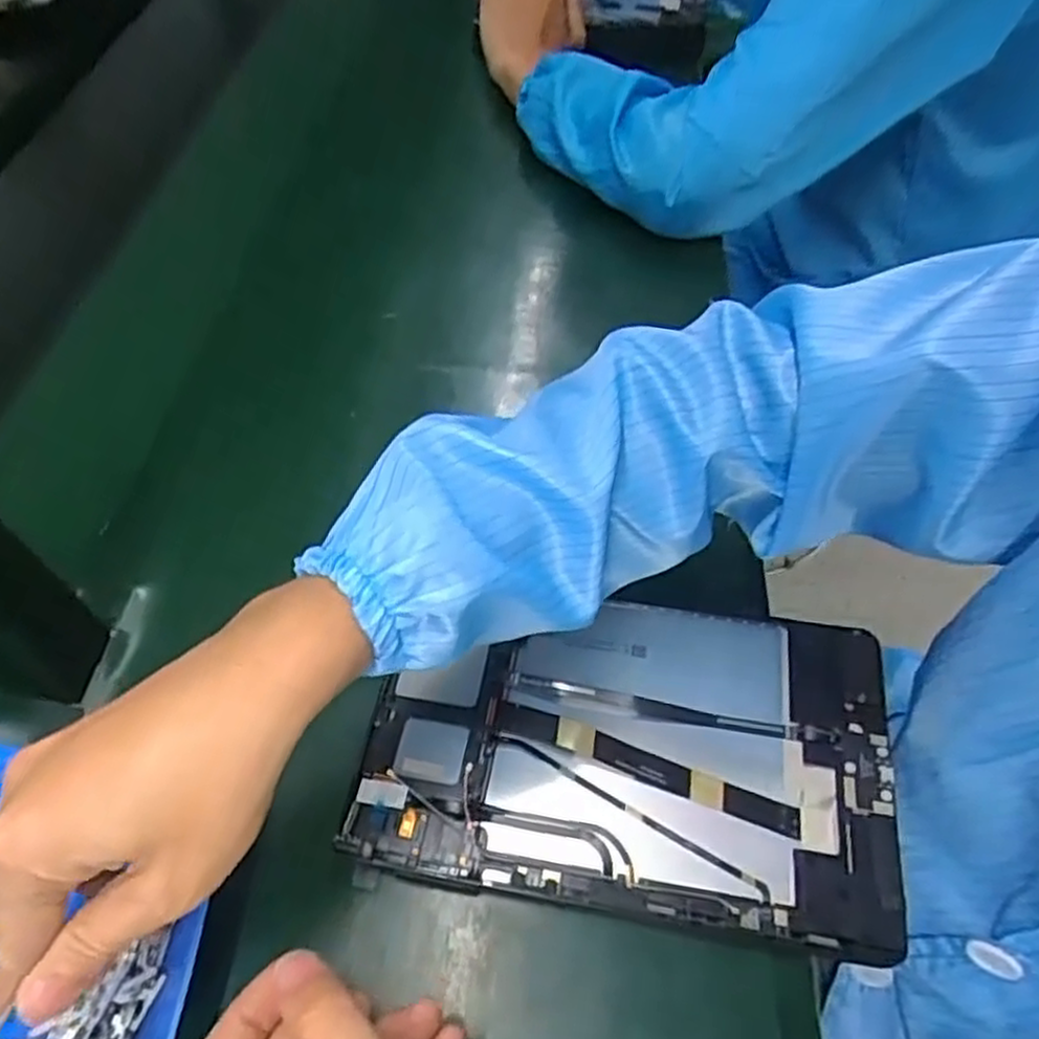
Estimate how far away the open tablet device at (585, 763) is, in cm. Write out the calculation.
Endpoints: (367, 731), (896, 825)
Actual span ≈ 25.3 cm
Apparent span = √((896 − 367)² + (825 − 731)²) = 537 px
Focal length ≈ 770 px
Distance = focal length × actual span / apparent span = 770 × 25.3 / 537 = 36.3 cm
